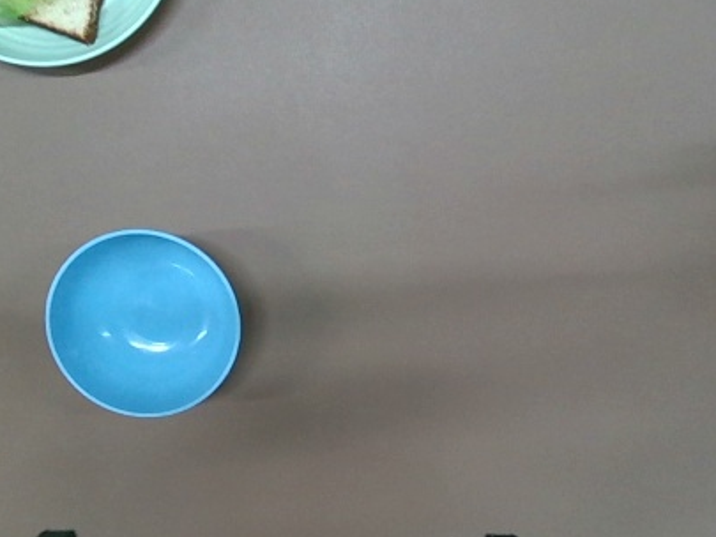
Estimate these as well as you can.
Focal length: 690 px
range to the spot at pixel (x=264, y=334)	21 in
pixel of the blue bowl	(x=144, y=325)
farther one between the spot at pixel (x=617, y=525) and the spot at pixel (x=18, y=32)	the spot at pixel (x=617, y=525)
